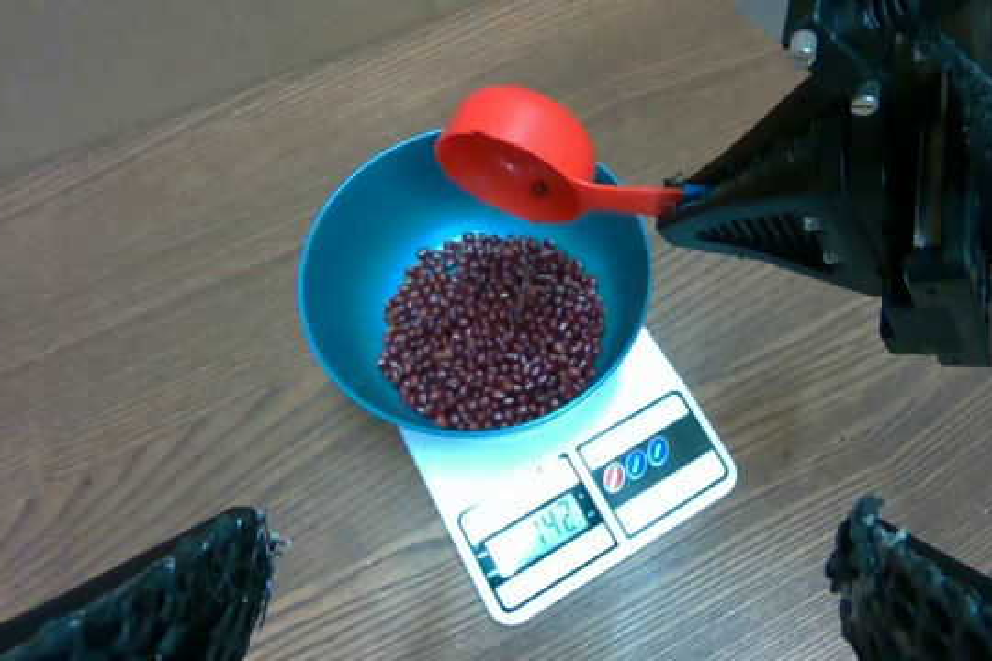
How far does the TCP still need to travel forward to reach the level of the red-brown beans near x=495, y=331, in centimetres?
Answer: roughly 21.4 centimetres
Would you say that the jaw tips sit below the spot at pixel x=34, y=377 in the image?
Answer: yes
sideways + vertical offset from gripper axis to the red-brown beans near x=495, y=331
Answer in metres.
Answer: left by 0.035 metres, down by 0.067 metres
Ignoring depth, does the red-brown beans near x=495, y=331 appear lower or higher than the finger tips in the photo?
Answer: higher
